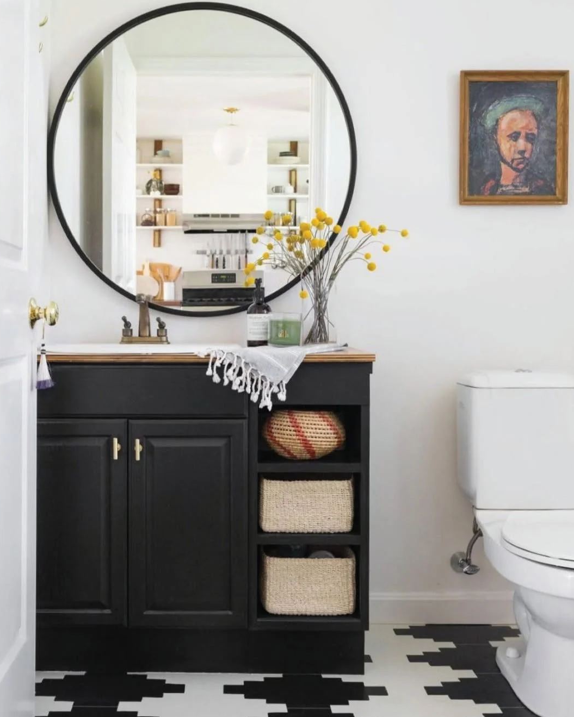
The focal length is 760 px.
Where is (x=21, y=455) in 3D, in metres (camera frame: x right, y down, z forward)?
(-0.58, 0.21, 1.67)

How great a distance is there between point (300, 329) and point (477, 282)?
673mm

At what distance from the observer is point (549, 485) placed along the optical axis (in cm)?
220

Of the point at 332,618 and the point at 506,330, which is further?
the point at 506,330

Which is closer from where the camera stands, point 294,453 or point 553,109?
point 294,453

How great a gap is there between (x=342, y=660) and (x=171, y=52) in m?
1.93

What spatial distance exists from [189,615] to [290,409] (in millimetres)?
623

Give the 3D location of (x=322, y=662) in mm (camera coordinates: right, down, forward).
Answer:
(99, 849, 2113)

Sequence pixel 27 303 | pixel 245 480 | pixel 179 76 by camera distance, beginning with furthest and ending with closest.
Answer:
pixel 179 76 > pixel 245 480 > pixel 27 303

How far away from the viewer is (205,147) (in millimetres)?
2446

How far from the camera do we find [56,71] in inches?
96.5

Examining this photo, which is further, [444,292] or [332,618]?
[444,292]

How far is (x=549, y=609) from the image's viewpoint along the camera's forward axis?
1803mm

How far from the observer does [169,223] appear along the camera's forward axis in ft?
8.04

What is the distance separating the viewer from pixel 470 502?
93.0 inches

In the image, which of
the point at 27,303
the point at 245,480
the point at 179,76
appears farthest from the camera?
the point at 179,76

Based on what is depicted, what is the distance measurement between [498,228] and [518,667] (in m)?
1.34

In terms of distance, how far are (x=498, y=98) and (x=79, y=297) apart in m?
1.51

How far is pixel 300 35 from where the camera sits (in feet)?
8.07

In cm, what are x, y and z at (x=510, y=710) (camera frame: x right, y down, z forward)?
(56, 88, 190)

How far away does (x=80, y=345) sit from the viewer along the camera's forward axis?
7.48ft

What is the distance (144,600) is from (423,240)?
141cm

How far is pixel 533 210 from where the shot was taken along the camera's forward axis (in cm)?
248
